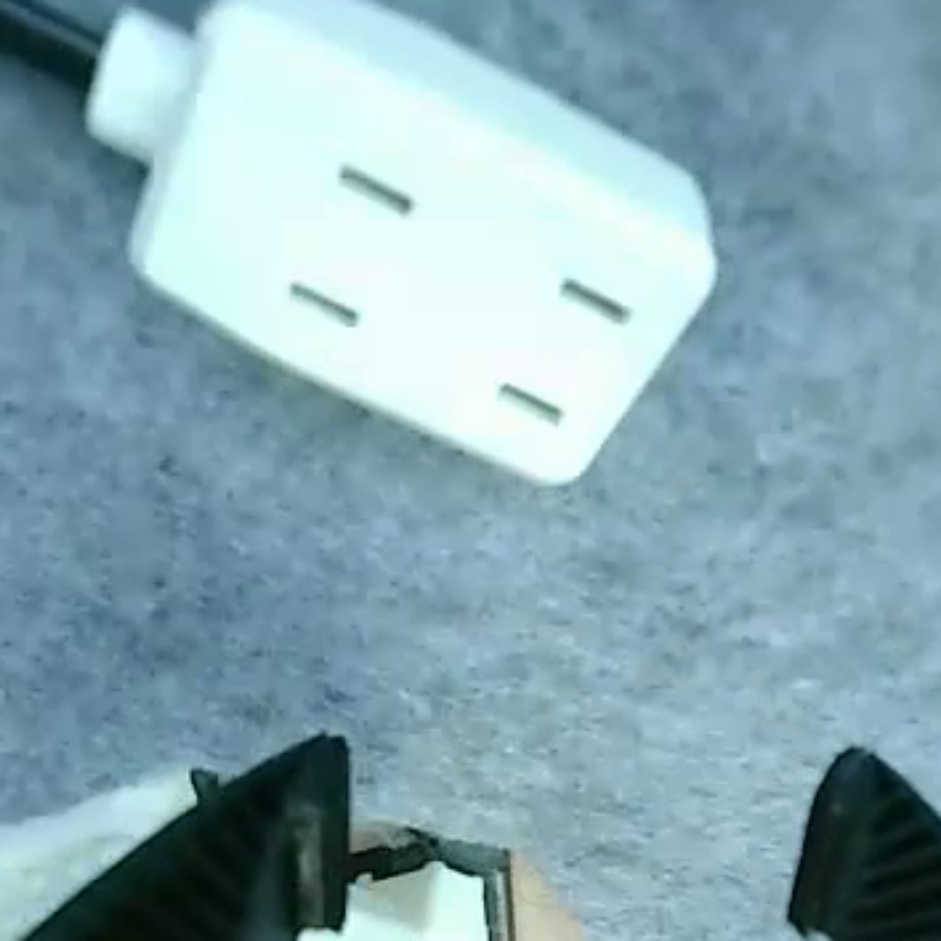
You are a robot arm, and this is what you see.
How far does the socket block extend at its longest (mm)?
Approximately 55 millimetres.
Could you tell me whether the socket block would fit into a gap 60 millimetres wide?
Yes.
